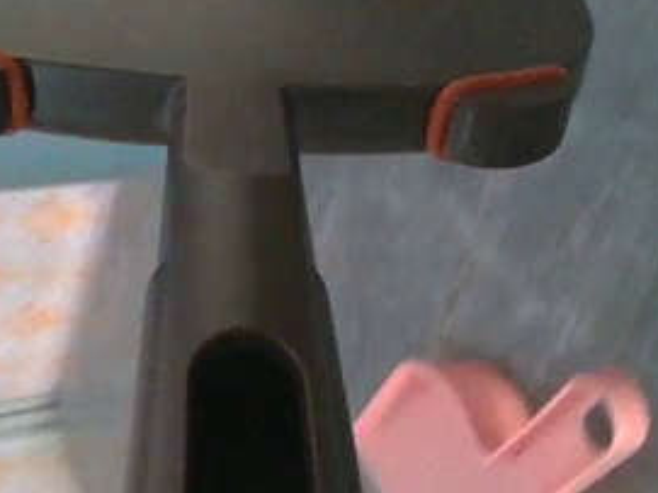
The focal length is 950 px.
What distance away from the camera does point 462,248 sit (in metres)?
0.399

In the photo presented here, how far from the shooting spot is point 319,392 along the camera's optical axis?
9.9cm

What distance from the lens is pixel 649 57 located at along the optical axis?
31.5cm

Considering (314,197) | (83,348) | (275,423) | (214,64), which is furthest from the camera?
(83,348)

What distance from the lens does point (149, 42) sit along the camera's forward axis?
16.2 cm

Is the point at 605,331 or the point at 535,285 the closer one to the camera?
the point at 605,331

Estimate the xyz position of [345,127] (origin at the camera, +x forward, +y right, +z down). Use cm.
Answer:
(16.4, 0.3, -2.0)

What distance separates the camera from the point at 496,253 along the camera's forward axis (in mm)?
382

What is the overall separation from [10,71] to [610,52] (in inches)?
9.13

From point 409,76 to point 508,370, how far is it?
0.237 m

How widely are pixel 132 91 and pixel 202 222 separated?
1.70 inches

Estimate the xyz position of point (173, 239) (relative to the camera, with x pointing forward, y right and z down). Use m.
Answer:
(0.123, -0.020, -0.001)

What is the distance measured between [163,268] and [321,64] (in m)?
0.060

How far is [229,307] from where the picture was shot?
10.7 centimetres

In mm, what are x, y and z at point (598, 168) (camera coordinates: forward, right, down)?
(335, 93, -27)

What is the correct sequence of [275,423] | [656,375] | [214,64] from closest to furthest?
[275,423] → [214,64] → [656,375]

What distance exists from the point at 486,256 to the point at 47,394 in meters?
0.723

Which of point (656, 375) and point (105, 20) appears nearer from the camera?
point (105, 20)

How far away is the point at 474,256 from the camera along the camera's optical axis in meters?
0.393

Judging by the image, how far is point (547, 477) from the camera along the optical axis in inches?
12.72

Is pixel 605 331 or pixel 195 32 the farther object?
pixel 605 331

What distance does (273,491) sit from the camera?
0.296 ft

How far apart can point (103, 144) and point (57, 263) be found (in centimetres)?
42.5
